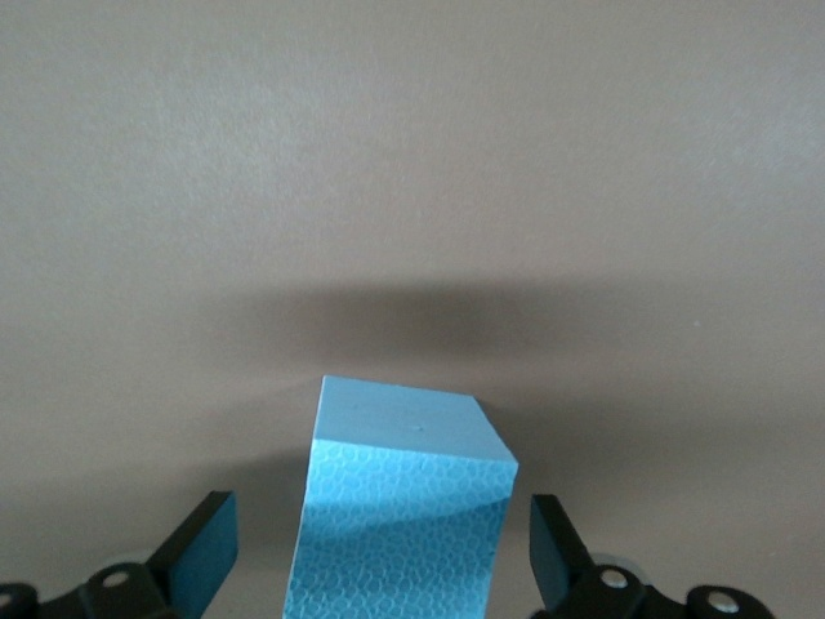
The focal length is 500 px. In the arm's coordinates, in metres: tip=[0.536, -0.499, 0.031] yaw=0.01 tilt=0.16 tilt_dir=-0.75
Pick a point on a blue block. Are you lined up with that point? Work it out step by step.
Blue block: pixel (410, 477)
Where the gripper would land: (385, 504)
Error right in the image ≈ 0.006 m
Error up in the image ≈ 0.024 m
Image right, in the arm's axes = (cos(yaw), sin(yaw)) = (cos(0.01), sin(0.01)) = (1.000, 0.010)
Image up, in the arm's axes = (-sin(yaw), cos(yaw)) = (-0.010, 1.000)
Move = error right × image right + error up × image up = 0.006 × (1.000, 0.010) + 0.024 × (-0.010, 1.000) = (0.006, 0.024) m
Goal = tip + move = (0.536, -0.499) + (0.006, 0.024) = (0.542, -0.475) m
Length of the move = √(0.006² + 0.024²) = 0.025 m
Lined up (within 0.02 m)? 0.025 ≥ 0.02, so no
